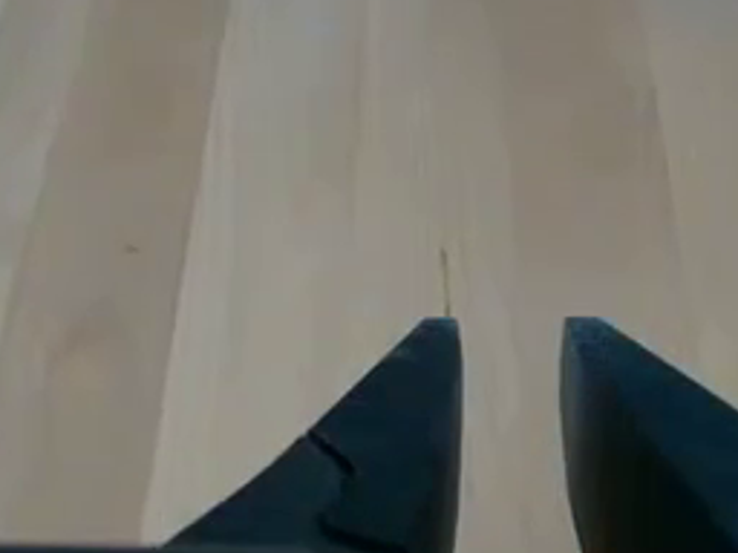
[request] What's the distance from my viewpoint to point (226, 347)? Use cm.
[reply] It's roughly 25.0 cm from the lens.
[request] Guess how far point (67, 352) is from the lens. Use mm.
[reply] Somewhere near 252 mm.
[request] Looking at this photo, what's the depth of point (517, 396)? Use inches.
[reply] Roughly 9.4 in from the viewpoint.
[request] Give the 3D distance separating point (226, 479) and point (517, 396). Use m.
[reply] About 0.075 m.
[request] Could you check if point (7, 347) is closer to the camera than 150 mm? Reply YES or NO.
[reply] NO.
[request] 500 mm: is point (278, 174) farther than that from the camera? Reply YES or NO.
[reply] NO.
